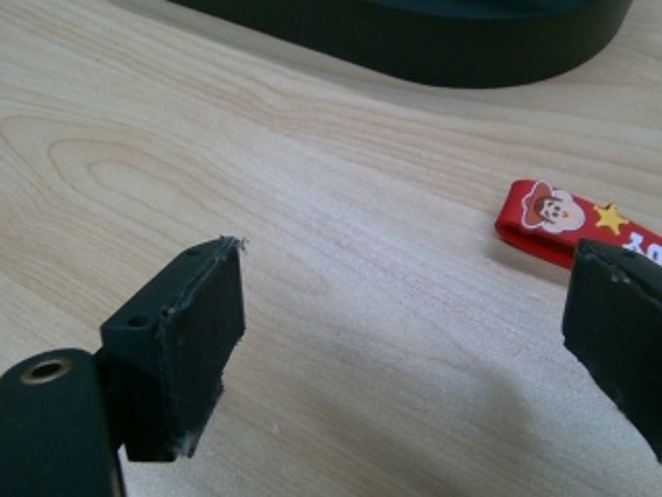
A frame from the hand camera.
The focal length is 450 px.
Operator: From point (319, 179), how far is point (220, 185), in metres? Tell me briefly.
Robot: About 0.035 metres apart.
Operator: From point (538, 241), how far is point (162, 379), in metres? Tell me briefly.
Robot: About 0.109 metres apart.
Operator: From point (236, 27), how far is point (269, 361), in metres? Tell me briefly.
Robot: About 0.156 metres apart.
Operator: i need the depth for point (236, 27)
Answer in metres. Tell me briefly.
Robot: Estimated at 0.207 metres.
